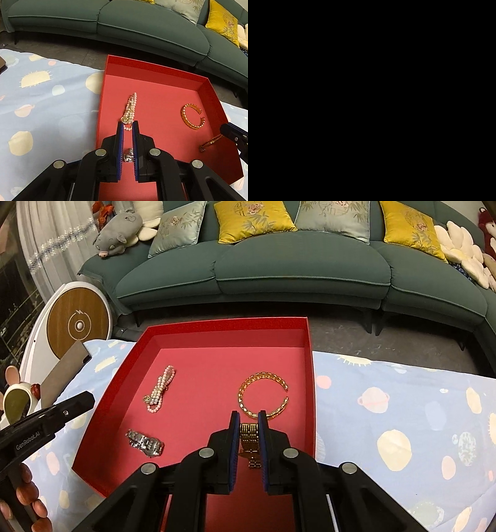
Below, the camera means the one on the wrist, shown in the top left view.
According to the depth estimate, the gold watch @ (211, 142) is 20.7 centimeters from the camera.
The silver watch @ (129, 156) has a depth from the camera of 18.3 centimeters.
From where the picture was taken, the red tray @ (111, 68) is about 26.1 centimeters away.
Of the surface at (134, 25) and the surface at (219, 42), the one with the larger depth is the surface at (219, 42).
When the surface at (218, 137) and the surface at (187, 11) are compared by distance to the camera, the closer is the surface at (218, 137).
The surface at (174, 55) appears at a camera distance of 79.3 centimeters.
